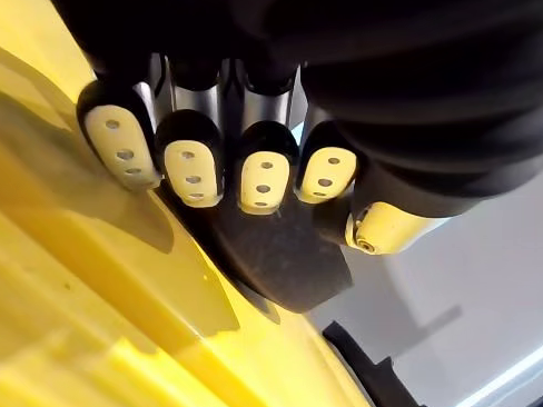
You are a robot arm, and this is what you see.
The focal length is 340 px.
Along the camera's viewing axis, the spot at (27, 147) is 9.7cm out.
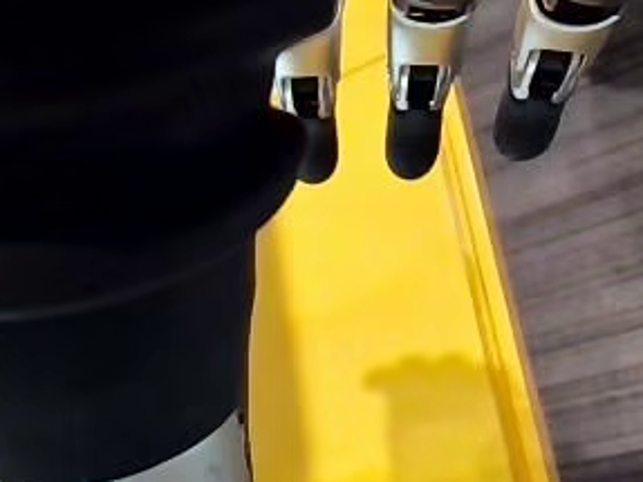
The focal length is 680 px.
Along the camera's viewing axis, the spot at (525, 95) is 17.9cm out.
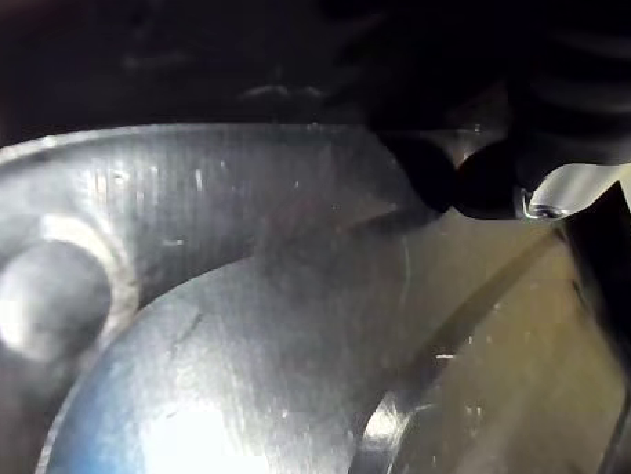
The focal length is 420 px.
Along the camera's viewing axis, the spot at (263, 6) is 6.3cm out.
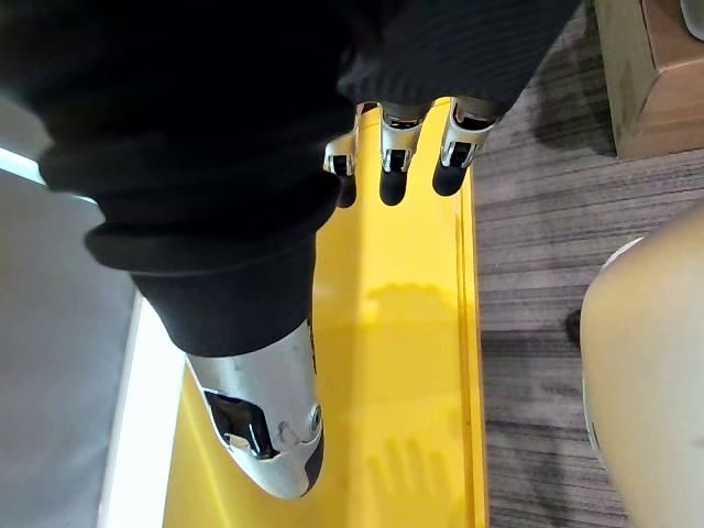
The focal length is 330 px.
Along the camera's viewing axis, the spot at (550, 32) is 6.6cm out.
